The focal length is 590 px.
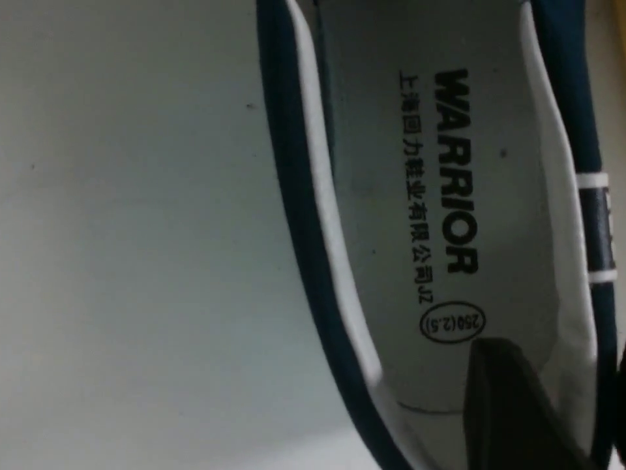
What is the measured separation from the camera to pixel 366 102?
5.72 inches

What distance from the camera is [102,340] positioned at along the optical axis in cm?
17.0

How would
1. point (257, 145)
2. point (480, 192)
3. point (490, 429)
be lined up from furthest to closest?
1. point (257, 145)
2. point (480, 192)
3. point (490, 429)

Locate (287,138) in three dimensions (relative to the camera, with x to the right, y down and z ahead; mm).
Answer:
(-5, -17, 104)

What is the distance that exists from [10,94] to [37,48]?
1.4 centimetres

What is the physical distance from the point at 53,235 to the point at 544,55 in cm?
13.2

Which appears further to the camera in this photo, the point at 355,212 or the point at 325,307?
the point at 355,212

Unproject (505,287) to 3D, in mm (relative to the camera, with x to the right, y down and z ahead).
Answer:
(46, 13, 140)

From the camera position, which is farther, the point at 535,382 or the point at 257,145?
the point at 257,145

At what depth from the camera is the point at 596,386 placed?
10.2 cm

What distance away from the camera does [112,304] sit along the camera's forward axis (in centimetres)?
16.8

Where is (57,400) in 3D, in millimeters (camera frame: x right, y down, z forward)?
(-73, 47, 172)

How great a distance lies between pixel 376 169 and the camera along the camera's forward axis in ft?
0.477

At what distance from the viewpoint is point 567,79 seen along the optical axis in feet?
0.323

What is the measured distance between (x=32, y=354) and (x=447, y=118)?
13.0cm

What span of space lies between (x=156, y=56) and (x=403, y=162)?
71 mm

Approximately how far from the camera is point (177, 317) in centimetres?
16.9

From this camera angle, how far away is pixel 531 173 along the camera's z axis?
135mm

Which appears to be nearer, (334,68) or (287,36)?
(287,36)

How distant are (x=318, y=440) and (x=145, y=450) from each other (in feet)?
0.166

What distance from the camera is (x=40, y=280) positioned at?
0.547 ft

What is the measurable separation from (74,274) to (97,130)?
40 millimetres

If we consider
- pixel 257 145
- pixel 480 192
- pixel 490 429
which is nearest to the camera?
pixel 490 429
